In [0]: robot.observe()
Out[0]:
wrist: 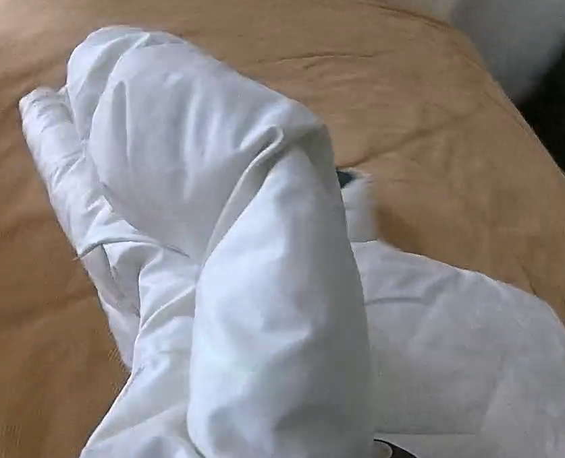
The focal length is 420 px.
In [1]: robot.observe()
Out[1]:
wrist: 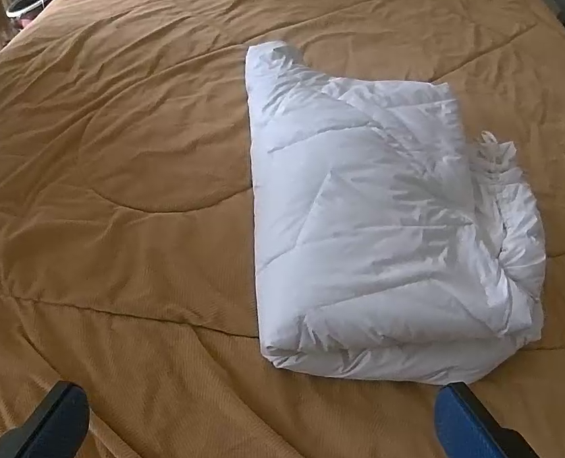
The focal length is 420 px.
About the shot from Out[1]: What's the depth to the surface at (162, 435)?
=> 319 mm
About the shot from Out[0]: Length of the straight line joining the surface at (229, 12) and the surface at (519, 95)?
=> 1590 mm
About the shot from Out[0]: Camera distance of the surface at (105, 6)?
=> 752 mm
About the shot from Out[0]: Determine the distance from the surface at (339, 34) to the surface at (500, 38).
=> 1153 mm
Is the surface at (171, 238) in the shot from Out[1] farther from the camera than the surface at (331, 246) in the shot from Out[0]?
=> yep
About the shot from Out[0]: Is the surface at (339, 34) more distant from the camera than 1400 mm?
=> nope
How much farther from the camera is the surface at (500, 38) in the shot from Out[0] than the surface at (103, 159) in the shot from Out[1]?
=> 1099 mm
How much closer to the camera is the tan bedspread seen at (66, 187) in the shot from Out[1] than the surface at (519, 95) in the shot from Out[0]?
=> 1291 mm
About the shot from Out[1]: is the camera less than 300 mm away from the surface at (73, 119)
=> nope
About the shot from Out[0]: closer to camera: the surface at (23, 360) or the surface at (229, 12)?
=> the surface at (23, 360)
